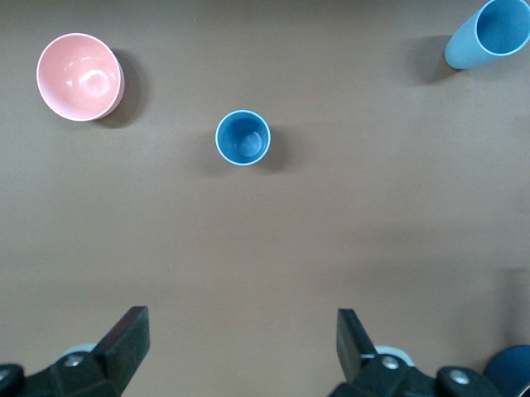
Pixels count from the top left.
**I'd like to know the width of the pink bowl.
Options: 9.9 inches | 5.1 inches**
5.1 inches

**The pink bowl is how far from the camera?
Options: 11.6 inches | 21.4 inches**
21.4 inches

